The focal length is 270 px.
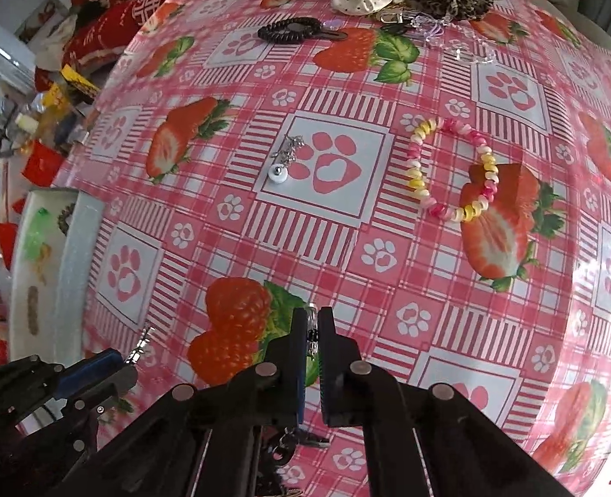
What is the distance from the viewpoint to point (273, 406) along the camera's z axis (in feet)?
0.21

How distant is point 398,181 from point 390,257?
0.154 ft

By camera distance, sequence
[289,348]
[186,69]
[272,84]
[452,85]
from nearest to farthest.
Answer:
[289,348], [452,85], [272,84], [186,69]

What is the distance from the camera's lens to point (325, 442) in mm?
121

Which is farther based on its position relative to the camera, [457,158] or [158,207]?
[158,207]

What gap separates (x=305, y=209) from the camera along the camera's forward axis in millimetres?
160

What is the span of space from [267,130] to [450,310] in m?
0.17

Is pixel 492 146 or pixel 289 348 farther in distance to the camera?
pixel 492 146

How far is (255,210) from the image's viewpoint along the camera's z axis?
0.547 feet

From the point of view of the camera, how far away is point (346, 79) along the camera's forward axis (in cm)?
17.5

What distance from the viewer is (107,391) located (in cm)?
10.6

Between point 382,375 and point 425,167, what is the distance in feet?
0.42

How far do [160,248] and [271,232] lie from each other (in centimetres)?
8.9

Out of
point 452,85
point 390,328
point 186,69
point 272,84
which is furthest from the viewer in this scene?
point 186,69

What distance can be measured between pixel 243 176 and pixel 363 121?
0.09m

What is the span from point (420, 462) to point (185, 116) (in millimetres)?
267

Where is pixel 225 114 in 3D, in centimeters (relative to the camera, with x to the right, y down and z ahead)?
(-6.4, -10.7, 19.0)

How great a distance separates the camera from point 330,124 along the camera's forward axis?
6.63 inches

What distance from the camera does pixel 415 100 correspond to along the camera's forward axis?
16.0cm

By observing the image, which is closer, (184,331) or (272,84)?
(184,331)

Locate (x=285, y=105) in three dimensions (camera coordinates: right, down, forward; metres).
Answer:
(-0.016, -0.107, 0.180)

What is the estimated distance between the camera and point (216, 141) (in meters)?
0.19

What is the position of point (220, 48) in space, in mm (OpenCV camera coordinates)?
(-92, -215, 220)
